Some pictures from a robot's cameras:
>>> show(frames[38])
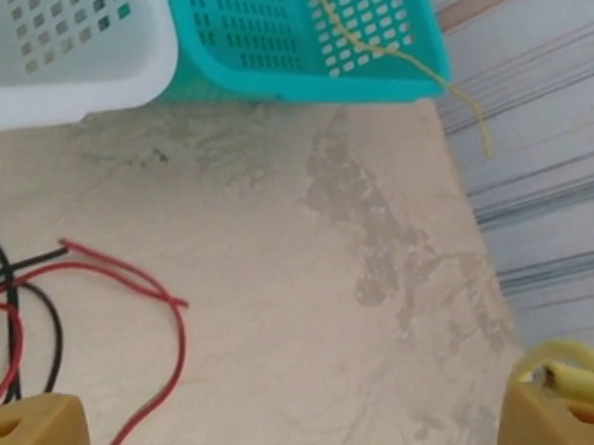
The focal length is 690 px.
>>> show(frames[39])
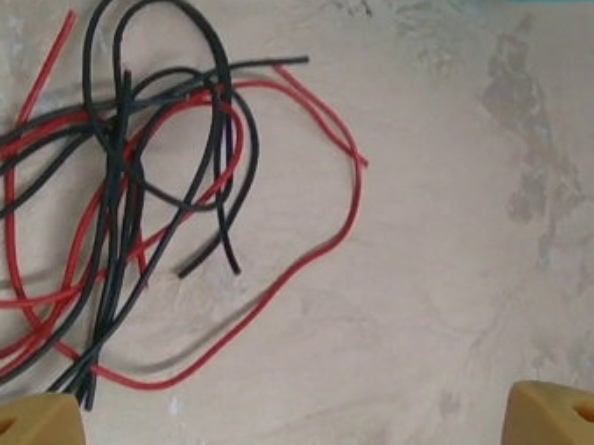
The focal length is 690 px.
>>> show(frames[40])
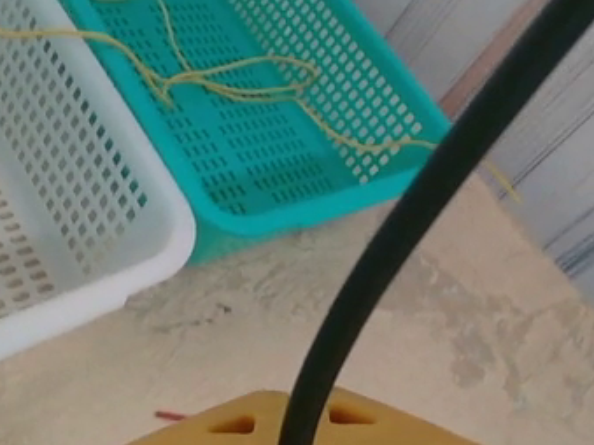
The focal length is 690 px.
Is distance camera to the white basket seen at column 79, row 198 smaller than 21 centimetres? no
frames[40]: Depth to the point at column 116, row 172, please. 39.8 centimetres
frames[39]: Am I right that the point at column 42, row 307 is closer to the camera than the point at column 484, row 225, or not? yes
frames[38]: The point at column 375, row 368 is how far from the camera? 53.2 centimetres
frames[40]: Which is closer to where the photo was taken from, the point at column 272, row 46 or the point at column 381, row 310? the point at column 381, row 310
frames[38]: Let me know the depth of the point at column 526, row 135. 72.4 centimetres
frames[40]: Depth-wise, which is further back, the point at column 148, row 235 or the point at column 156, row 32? the point at column 156, row 32
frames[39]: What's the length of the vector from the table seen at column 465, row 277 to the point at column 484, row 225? 4.4 centimetres
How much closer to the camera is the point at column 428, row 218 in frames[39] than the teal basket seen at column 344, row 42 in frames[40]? 15.7 centimetres
